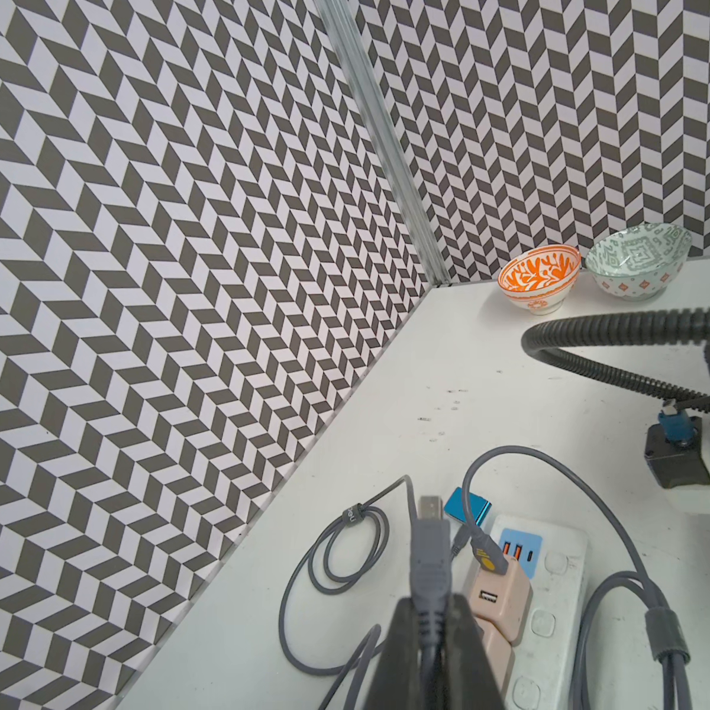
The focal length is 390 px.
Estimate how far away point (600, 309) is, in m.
0.524
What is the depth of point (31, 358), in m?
0.354
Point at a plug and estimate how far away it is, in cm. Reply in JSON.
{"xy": [502, 593], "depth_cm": 26.3}
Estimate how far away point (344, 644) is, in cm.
35.3
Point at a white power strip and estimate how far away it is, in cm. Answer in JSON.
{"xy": [549, 632], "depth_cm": 28.1}
